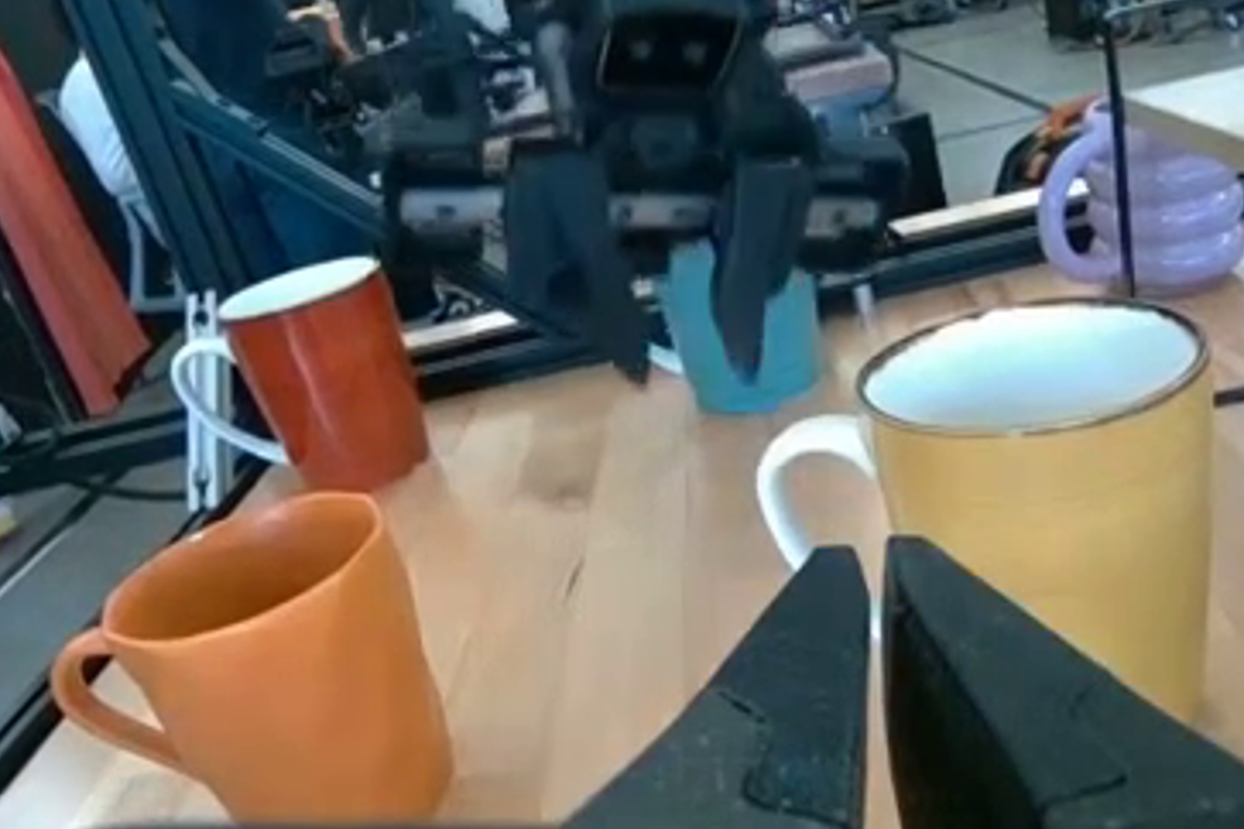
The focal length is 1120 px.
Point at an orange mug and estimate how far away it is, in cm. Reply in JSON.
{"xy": [313, 344], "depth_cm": 61.1}
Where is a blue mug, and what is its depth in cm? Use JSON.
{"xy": [800, 340], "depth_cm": 63.4}
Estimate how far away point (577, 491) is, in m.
0.59
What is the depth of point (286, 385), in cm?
62.0
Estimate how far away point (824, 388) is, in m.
0.64
